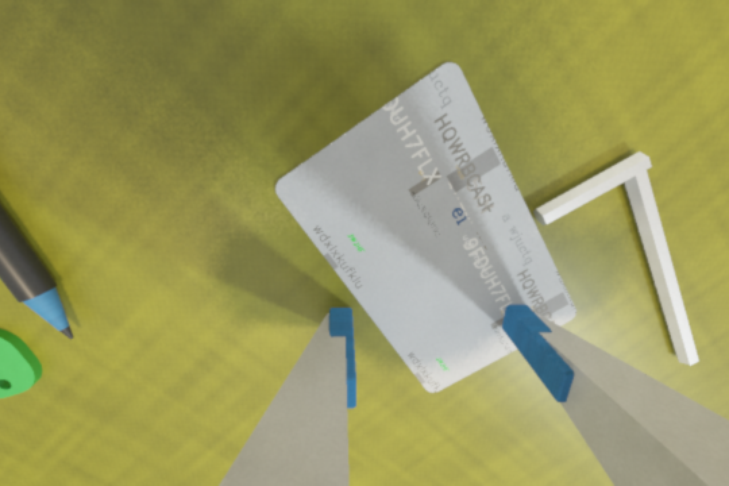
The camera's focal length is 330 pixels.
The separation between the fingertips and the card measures 2.9 cm.
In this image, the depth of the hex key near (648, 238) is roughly 9.3 cm.
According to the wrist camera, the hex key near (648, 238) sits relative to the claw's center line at 2.6 cm up.
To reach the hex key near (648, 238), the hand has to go right.
